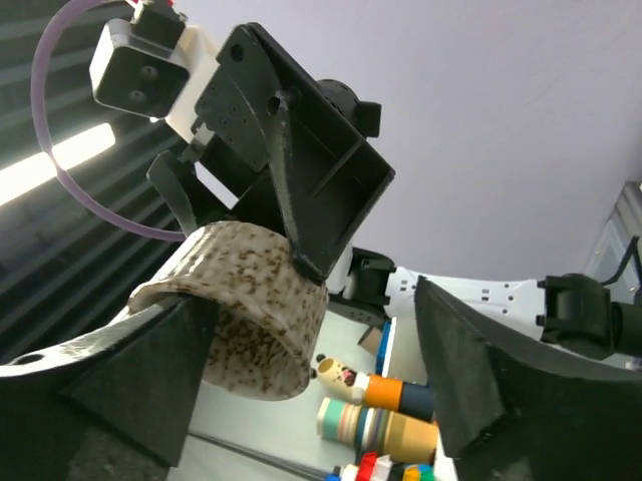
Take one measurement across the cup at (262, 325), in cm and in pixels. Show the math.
Real span ~ 6.1 cm
Endpoints: (176, 251), (310, 365)
Apparent span = sqrt((310 - 176)**2 + (365 - 251)**2) = 176 px
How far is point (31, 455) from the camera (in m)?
0.062
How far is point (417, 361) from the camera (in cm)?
111.0
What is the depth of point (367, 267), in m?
0.558
